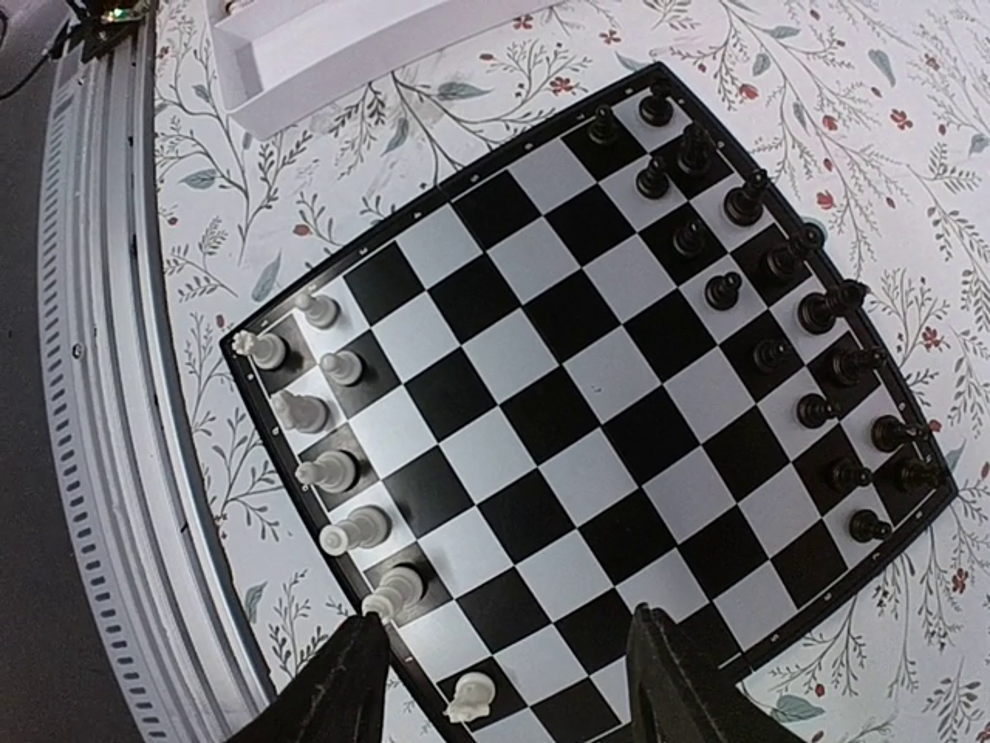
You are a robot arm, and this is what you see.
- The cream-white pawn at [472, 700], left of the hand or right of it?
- left
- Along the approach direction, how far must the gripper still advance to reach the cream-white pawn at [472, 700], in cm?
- about 5.8 centimetres
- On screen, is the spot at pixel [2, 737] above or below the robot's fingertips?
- below
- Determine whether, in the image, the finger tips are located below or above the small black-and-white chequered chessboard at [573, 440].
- below
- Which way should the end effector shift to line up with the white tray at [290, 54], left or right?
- left
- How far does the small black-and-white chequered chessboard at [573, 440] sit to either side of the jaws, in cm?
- 3.1 centimetres to the right
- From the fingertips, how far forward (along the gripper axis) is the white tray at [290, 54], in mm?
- about 296 millimetres
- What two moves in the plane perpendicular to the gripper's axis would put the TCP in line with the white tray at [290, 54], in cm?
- 14.1 centimetres to the left / 15.3 centimetres up
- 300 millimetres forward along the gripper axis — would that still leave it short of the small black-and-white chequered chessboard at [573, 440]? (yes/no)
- no
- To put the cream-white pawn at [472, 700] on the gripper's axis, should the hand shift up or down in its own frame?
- down
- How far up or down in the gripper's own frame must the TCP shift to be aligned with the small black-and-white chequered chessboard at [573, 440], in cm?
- 3.6 centimetres down
